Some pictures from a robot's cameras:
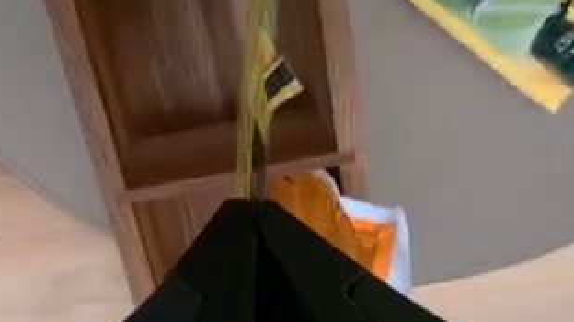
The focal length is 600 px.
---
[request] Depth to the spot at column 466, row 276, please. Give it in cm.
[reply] around 26.6 centimeters
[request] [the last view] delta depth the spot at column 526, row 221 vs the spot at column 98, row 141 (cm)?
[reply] around 9.3 centimeters
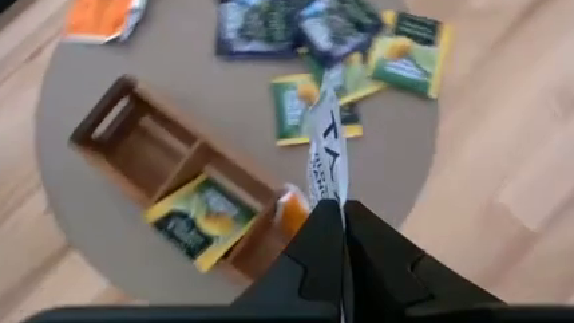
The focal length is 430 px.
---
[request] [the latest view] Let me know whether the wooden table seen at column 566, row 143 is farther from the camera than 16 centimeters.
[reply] yes
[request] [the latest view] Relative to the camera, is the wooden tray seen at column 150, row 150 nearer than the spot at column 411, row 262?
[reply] no
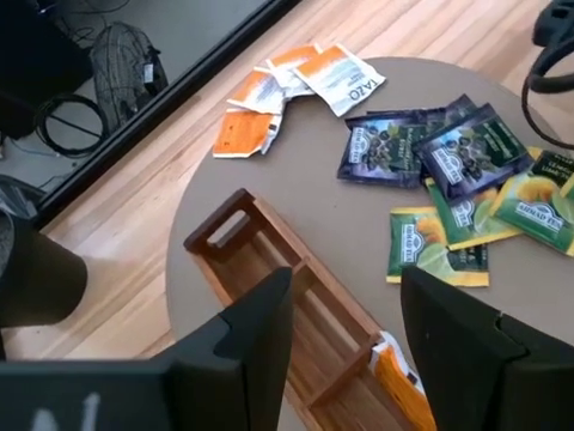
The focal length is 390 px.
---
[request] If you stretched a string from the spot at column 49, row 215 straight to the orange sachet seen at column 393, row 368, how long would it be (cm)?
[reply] around 45.9 centimeters
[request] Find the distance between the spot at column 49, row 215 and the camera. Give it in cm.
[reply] around 50.2 centimeters
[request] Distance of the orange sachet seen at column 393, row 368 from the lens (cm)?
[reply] around 23.2 centimeters
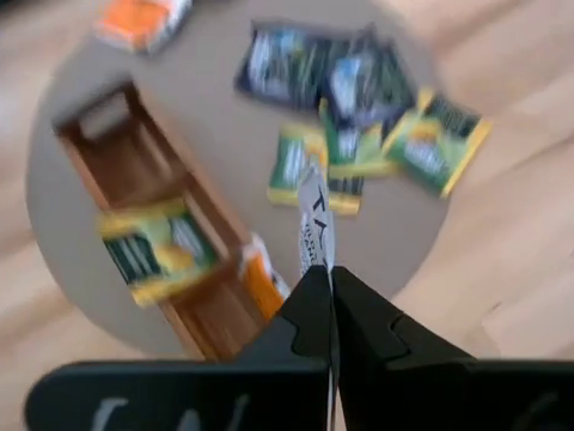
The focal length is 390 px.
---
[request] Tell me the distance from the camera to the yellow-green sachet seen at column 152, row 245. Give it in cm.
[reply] around 27.6 centimeters
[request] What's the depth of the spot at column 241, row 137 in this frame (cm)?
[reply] around 34.0 centimeters
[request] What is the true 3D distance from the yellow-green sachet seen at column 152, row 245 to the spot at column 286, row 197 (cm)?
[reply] around 10.9 centimeters
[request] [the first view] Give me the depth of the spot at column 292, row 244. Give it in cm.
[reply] around 8.6 centimeters
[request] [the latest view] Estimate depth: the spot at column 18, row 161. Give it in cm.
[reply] around 35.5 centimeters
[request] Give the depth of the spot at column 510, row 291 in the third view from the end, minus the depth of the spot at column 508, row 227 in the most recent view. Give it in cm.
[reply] 4.5 centimeters
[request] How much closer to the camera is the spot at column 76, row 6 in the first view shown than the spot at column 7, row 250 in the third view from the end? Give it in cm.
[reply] 25.1 centimeters
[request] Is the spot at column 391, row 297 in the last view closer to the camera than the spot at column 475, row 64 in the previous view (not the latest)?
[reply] yes
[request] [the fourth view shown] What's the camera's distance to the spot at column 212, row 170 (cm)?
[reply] around 33.4 centimeters
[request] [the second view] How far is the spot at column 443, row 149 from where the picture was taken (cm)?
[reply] around 37.5 centimeters
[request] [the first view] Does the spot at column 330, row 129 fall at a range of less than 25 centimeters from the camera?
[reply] yes
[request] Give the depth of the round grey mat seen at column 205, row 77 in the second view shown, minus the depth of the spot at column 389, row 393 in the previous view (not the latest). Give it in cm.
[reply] 14.6 centimeters
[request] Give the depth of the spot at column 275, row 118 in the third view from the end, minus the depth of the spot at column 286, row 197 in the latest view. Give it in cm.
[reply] 7.9 centimeters
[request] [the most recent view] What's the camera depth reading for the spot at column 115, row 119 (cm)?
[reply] around 31.7 centimeters
